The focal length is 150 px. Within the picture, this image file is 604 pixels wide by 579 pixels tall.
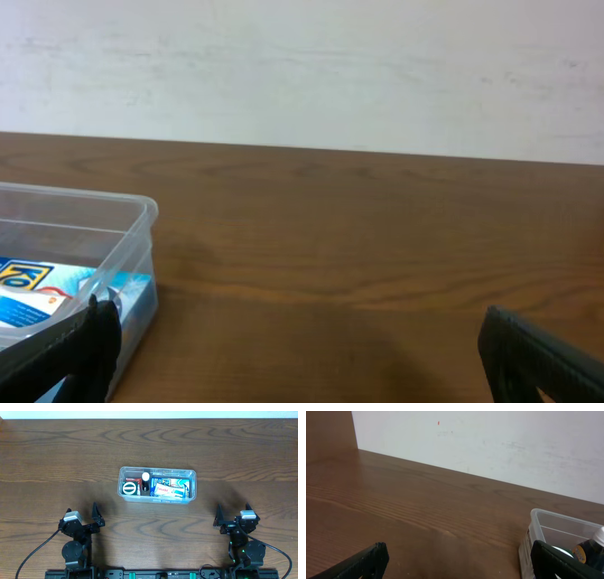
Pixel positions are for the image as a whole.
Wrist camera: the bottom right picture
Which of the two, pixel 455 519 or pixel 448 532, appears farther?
pixel 455 519

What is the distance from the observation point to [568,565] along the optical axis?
0.06 meters

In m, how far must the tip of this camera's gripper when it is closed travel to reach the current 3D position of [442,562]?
0.20

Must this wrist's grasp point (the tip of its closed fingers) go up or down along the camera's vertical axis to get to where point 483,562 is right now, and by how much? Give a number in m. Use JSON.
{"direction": "down", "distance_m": 0.091}

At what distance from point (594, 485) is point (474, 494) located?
1.464 feet

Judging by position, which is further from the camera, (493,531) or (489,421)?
(489,421)

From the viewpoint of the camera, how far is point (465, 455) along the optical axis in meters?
0.58

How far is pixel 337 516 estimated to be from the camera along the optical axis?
31.9cm

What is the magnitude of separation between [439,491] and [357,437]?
1.528 ft

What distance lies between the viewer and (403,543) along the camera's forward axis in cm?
29.0

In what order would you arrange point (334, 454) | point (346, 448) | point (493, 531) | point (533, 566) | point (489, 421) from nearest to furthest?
point (533, 566) → point (493, 531) → point (489, 421) → point (334, 454) → point (346, 448)

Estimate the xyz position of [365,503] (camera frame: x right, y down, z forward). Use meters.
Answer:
(-0.220, 0.020, 0.368)

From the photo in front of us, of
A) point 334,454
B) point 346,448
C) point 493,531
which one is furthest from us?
point 346,448

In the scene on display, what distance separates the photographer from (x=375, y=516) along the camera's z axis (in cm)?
33.8

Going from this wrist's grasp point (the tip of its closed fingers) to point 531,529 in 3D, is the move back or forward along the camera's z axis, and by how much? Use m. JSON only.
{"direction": "forward", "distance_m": 0.164}

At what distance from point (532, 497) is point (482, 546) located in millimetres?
323

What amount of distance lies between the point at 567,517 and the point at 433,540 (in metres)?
0.26

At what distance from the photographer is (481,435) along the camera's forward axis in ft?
1.76

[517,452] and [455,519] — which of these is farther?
[517,452]

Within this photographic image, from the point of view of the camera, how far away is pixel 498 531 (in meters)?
0.36

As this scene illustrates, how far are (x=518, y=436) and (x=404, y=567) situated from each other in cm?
51.3

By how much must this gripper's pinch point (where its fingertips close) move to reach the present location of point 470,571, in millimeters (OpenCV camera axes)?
(27, 98, 168)

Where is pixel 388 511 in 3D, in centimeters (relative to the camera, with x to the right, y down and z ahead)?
(-16.1, 3.7, 35.9)

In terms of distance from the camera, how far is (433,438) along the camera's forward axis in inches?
22.71

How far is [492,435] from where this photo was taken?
1.736 ft

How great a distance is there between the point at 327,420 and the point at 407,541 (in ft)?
1.79

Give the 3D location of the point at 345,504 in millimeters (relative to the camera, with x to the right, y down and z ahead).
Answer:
(-262, 22, 355)
